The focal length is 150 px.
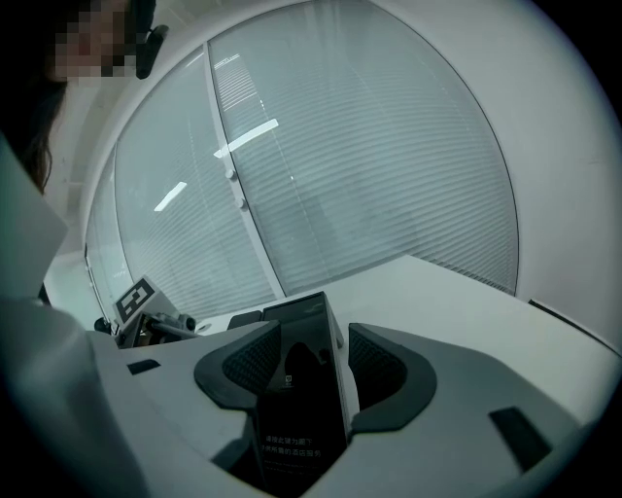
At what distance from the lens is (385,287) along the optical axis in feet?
0.972

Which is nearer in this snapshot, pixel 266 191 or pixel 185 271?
pixel 266 191

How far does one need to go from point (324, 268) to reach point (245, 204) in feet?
1.056

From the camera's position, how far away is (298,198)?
420mm

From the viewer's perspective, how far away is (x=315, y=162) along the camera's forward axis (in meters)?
0.395

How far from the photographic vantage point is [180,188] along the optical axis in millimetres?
450

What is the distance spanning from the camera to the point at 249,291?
0.494 m

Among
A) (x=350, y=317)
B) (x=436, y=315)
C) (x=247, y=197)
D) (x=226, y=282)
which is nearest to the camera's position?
(x=436, y=315)

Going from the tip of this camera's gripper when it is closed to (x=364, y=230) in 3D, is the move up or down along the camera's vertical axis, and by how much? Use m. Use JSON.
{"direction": "up", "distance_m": 0.112}

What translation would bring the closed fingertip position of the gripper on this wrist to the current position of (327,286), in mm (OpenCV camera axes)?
(49, 51, 303)

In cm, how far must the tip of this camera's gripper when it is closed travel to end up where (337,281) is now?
31.9

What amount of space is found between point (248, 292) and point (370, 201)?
50.6 centimetres

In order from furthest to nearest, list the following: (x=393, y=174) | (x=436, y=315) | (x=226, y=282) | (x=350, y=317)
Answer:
(x=226, y=282) → (x=393, y=174) → (x=350, y=317) → (x=436, y=315)

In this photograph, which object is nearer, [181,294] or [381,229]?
[381,229]

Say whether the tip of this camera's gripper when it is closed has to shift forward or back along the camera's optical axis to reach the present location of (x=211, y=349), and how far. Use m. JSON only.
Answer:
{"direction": "back", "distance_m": 0.049}

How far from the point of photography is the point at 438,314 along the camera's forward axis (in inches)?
6.40

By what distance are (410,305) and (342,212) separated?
0.977 ft

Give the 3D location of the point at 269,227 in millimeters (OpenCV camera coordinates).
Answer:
(-133, -72, 444)

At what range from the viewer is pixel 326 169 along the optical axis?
396 millimetres

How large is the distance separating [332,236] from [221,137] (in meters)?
0.529

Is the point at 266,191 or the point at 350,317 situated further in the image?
the point at 266,191

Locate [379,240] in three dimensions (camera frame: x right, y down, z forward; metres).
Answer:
(0.202, -0.028, 0.418)

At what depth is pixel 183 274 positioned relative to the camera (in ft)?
1.714

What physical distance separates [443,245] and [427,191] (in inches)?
7.39

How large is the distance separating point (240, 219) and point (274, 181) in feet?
0.541

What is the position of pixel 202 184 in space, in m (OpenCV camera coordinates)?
(-0.401, -0.241, 0.438)

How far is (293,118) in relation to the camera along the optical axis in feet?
1.218
